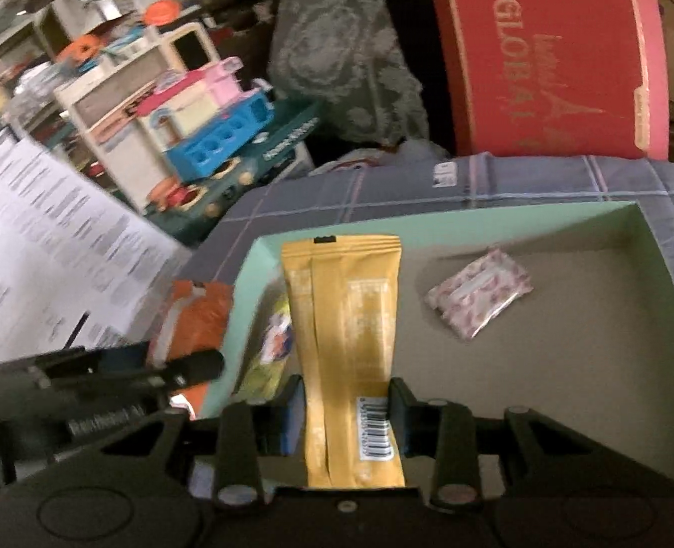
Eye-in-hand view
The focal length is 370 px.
Q: camera-to-point at (520,72) minus camera-to-point at (551,291)? [inches] Roughly is fine.
A: The extra depth of the point at (520,72) over the point at (551,291) is 6 inches.
Q: What is the distance between the camera and the point at (428,232)? [inches] Roughly is fine.
A: Seen from the camera, the point at (428,232) lies at a depth of 13 inches.
Q: Out of the point at (437,313) and the point at (566,54), which is closer in?
A: In the comparison between the point at (437,313) and the point at (566,54), the closer to the camera is the point at (437,313).
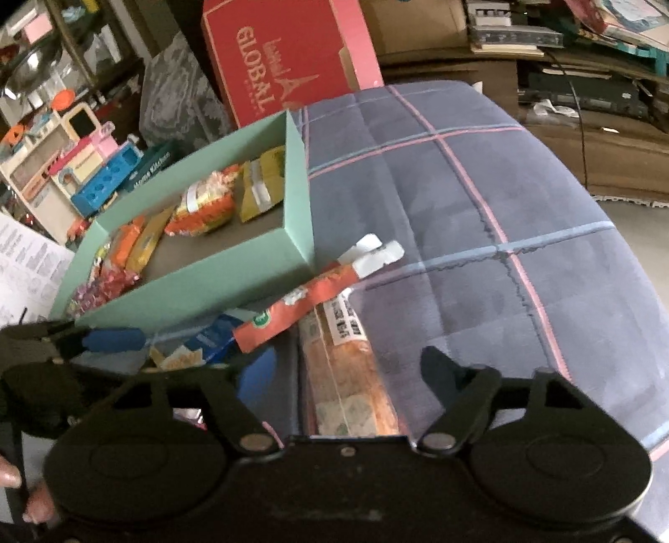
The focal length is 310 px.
Q: camera-to-point at (545,162) minus camera-to-point at (251,336)? [inches] Roughly is fine.
A: The extra depth of the point at (545,162) over the point at (251,336) is 3 inches.
Q: What is the distance between the camera and the point at (422,25)? [inches] Roughly is fine.
A: Seen from the camera, the point at (422,25) lies at a depth of 19 inches.
Q: Out of the point at (295,304) and the point at (575,144), which is closer in?
A: In the comparison between the point at (295,304) and the point at (575,144), the closer to the camera is the point at (295,304).
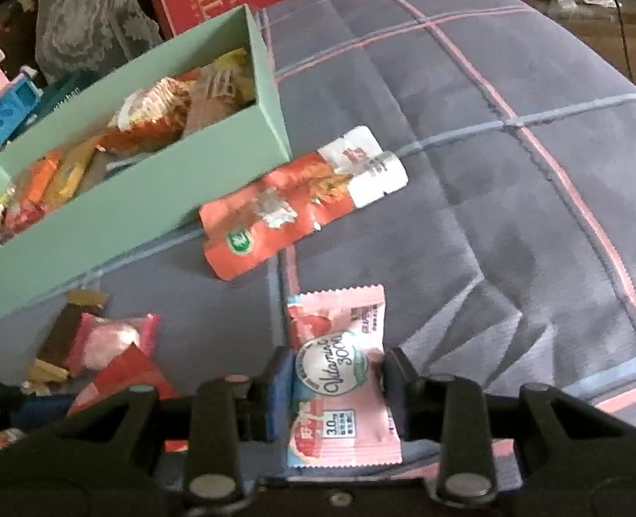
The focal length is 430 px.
Q: camera-to-point at (64,126) minus camera-to-point at (258,58)? [inches] Roughly is fine.
A: The extra depth of the point at (64,126) over the point at (258,58) is 5 inches.
Q: What is the distance between the camera and the point at (138,142)? [inches] Roughly is fine.
A: Seen from the camera, the point at (138,142) lies at a depth of 13 inches.
Q: Out of the point at (576,200) and the point at (481,77), which is closer in?
A: In the comparison between the point at (576,200) and the point at (481,77), the closer to the camera is the point at (576,200).
